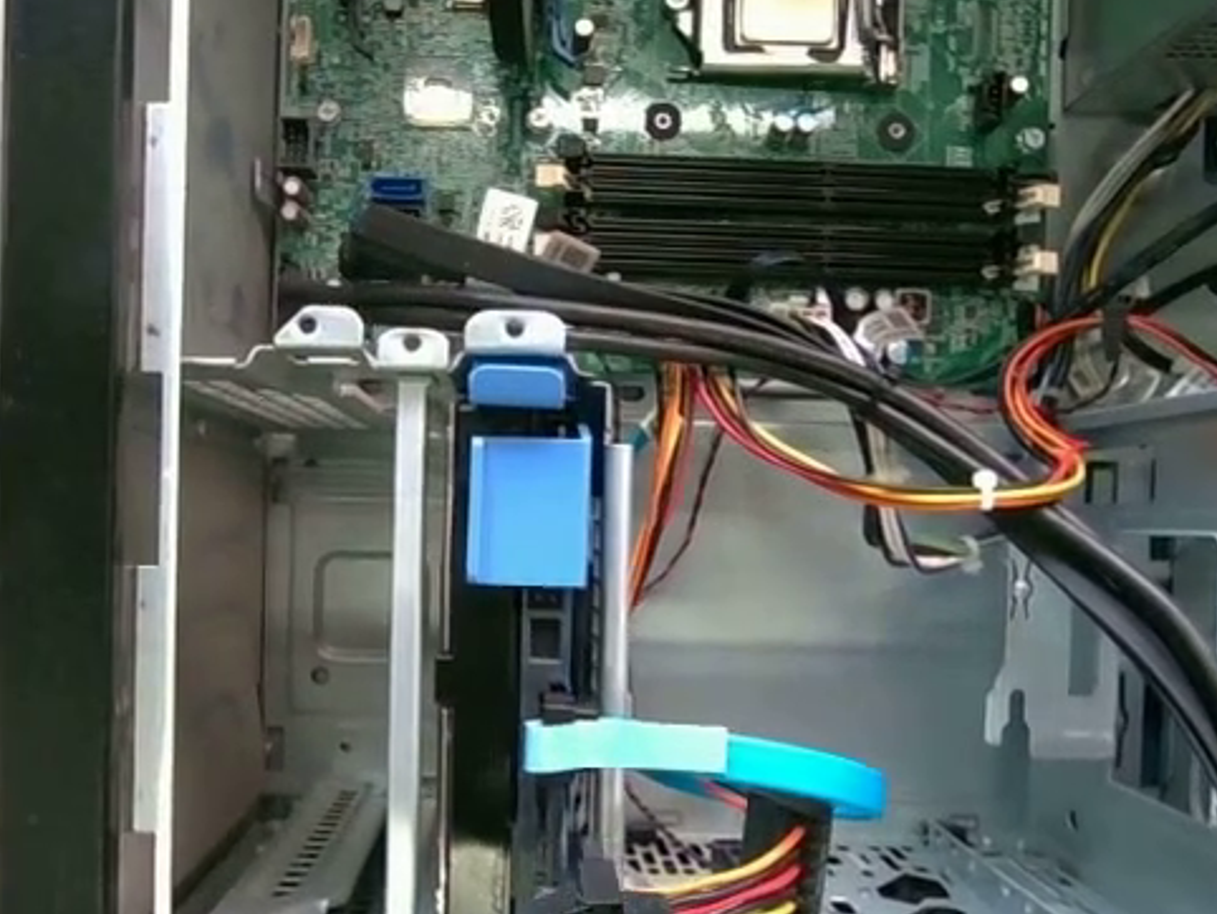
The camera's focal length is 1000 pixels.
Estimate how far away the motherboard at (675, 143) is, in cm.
31.4
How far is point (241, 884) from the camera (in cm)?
22.4
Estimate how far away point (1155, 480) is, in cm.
26.4
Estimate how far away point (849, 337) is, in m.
0.31
